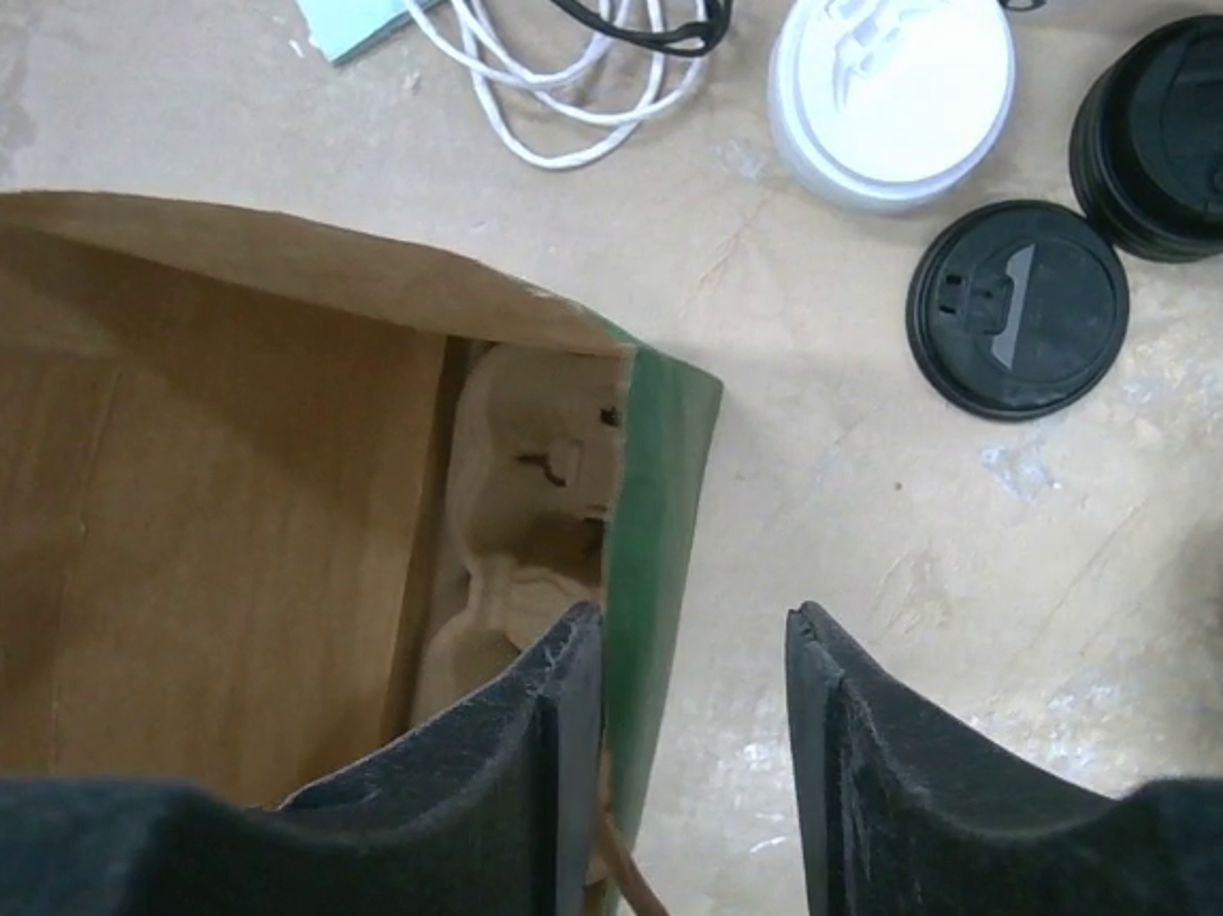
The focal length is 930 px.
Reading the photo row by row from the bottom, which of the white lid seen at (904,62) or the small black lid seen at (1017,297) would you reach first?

the small black lid

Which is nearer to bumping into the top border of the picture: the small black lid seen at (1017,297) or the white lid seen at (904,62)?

the white lid

